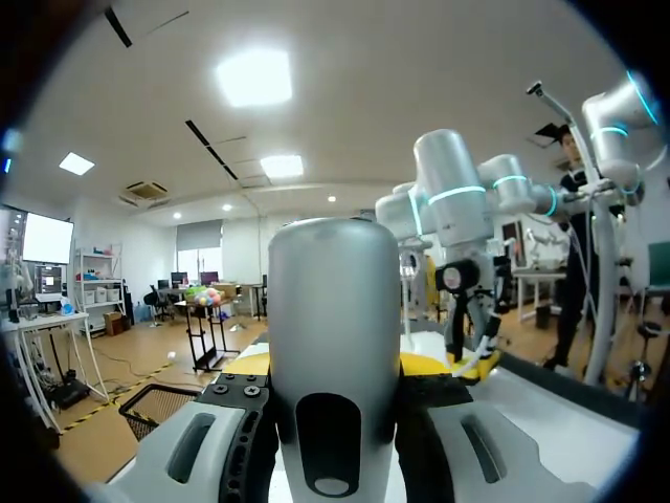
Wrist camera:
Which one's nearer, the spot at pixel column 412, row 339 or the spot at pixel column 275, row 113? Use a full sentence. Comparing the spot at pixel column 412, row 339 with the spot at pixel column 275, row 113, the nearer to the camera is the spot at pixel column 412, row 339.
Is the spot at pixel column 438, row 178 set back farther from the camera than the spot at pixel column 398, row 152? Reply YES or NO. NO
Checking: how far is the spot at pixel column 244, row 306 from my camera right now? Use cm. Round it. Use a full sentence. The distance between the lens and the spot at pixel column 244, row 306 is 461 centimetres.
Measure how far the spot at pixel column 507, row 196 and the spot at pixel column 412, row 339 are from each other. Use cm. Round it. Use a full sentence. The vector from the spot at pixel column 507, row 196 to the spot at pixel column 412, row 339 has a length of 53 centimetres.
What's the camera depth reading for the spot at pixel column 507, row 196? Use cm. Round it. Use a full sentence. From the viewpoint of this photo, the spot at pixel column 507, row 196 is 51 centimetres away.
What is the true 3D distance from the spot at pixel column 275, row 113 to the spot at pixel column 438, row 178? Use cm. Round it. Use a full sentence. The spot at pixel column 438, row 178 lies at a distance from the spot at pixel column 275, row 113 of about 231 centimetres.
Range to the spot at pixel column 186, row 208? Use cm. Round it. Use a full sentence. The spot at pixel column 186, row 208 appears at a camera distance of 383 centimetres.
